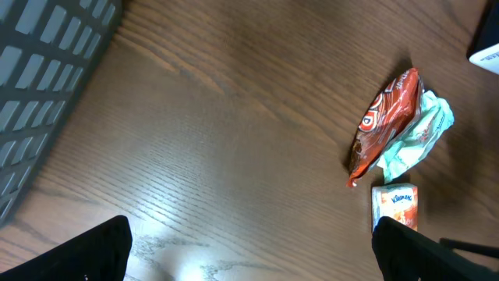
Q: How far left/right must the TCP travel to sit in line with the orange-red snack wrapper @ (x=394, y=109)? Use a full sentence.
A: The left/right displacement of the orange-red snack wrapper @ (x=394, y=109) relative to the tool tip is 17.6 cm to the right.
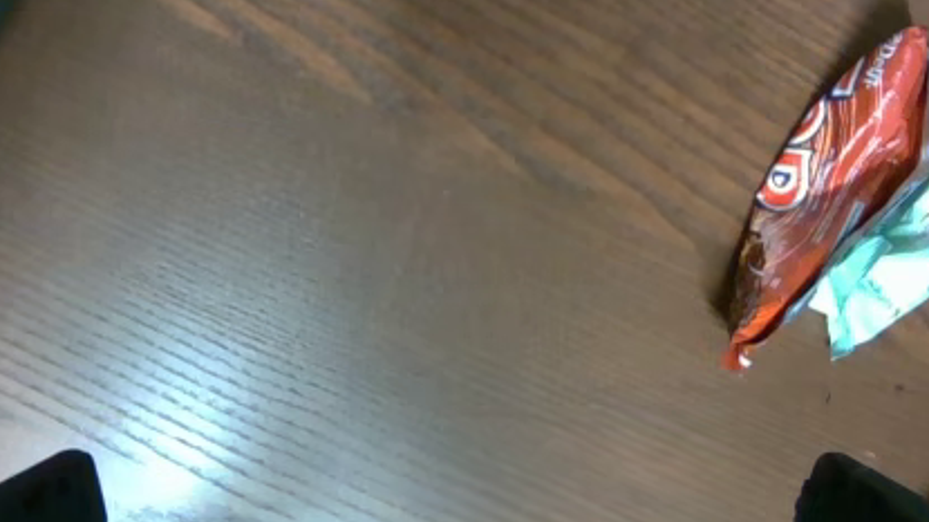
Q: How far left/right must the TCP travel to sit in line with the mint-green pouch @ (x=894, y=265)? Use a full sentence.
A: The left/right displacement of the mint-green pouch @ (x=894, y=265) relative to the tool tip is 18.6 cm to the right.
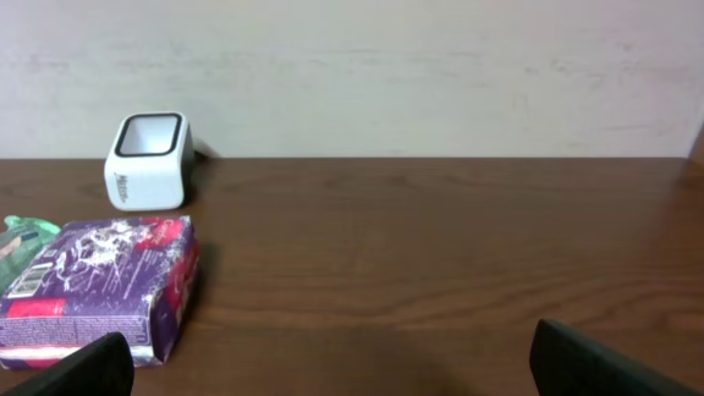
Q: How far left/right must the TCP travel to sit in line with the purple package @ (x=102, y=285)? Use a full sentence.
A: The left/right displacement of the purple package @ (x=102, y=285) relative to the tool tip is 15.7 cm to the left.
